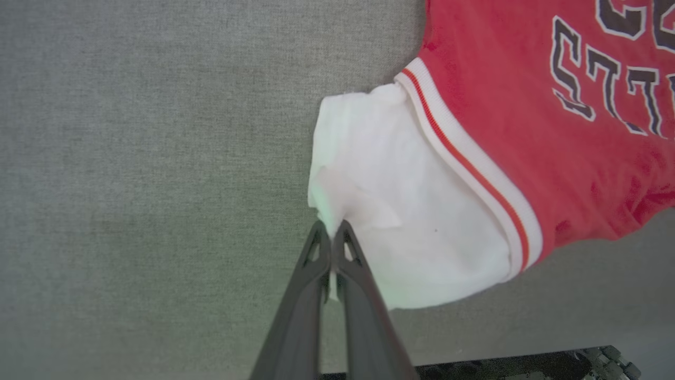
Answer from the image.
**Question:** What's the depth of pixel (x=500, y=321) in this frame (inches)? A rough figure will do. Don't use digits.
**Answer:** Seven inches

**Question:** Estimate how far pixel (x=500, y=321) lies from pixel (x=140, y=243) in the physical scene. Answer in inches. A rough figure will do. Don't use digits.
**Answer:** Nine inches

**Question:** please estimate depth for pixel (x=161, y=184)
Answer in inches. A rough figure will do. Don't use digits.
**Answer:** Five inches

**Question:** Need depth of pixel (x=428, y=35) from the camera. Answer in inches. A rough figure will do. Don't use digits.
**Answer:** Five inches

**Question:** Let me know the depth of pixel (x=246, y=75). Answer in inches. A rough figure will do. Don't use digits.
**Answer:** Five inches

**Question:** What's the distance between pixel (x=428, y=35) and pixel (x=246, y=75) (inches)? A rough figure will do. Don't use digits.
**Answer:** Four inches

